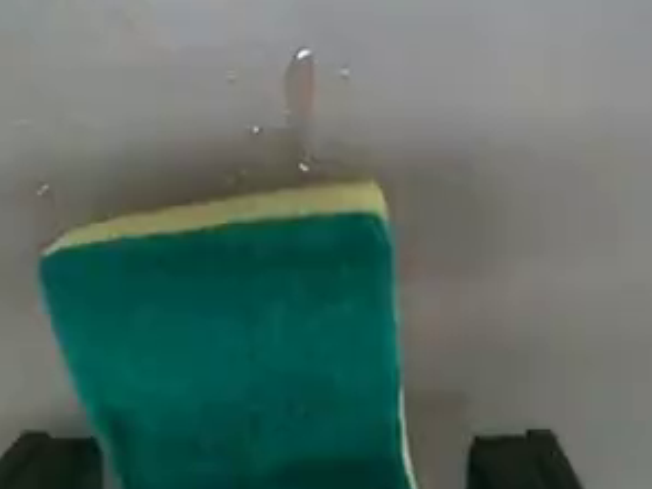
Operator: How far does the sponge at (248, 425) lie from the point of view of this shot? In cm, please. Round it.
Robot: 18 cm
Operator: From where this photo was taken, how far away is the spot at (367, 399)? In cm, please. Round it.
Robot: 17 cm
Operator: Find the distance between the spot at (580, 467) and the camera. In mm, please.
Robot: 209 mm
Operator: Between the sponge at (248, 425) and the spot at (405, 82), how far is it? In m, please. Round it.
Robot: 0.08 m
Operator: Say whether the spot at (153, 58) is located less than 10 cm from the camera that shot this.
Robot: no
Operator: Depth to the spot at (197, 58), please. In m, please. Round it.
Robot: 0.18 m
